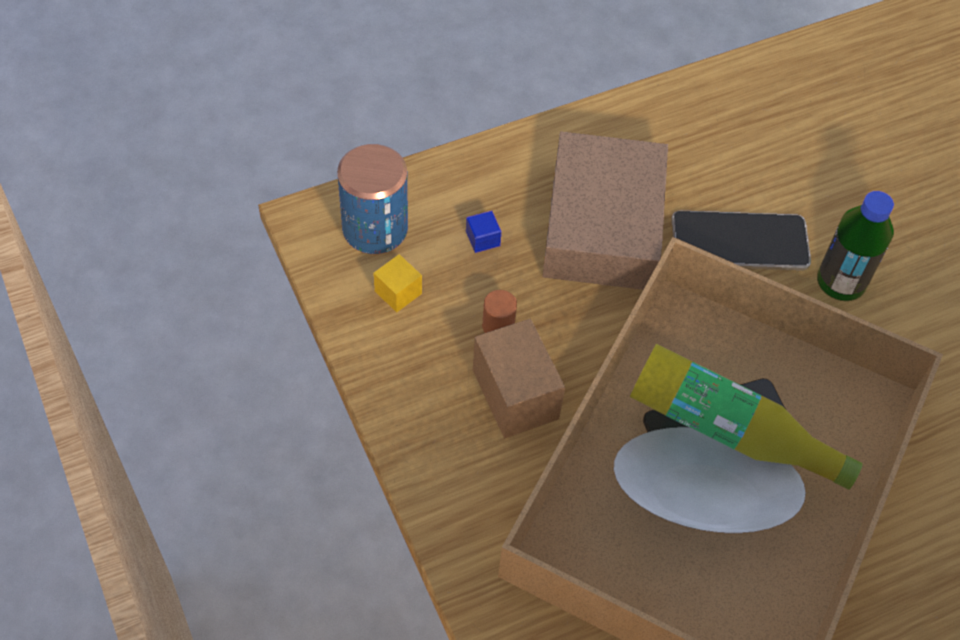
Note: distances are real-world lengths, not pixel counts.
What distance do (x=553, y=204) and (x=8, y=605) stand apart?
4.223ft

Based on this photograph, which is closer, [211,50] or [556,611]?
[556,611]

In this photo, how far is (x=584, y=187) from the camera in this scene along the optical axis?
148.3 centimetres

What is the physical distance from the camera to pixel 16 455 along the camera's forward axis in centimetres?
236.2

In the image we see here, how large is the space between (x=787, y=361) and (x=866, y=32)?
1.681ft

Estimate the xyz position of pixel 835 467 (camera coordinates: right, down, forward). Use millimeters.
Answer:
(346, 143, 1307)

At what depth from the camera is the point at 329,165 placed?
2.73 meters

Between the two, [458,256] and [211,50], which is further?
[211,50]

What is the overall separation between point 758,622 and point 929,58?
79.2 cm

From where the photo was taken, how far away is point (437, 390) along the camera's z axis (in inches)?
55.48

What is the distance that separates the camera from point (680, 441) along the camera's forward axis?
1371 millimetres

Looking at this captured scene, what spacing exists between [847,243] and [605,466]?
34.8cm

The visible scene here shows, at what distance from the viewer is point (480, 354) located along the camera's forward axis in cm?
136.4

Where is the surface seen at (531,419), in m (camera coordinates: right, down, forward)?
(0.052, 0.101, 1.369)

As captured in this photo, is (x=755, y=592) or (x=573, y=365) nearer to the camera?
(x=755, y=592)

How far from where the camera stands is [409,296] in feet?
4.77

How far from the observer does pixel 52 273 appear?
8.415 ft

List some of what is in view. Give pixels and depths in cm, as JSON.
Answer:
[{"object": "cylinder", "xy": [498, 310], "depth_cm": 141.0}, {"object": "cube", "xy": [483, 231], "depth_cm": 148.1}]
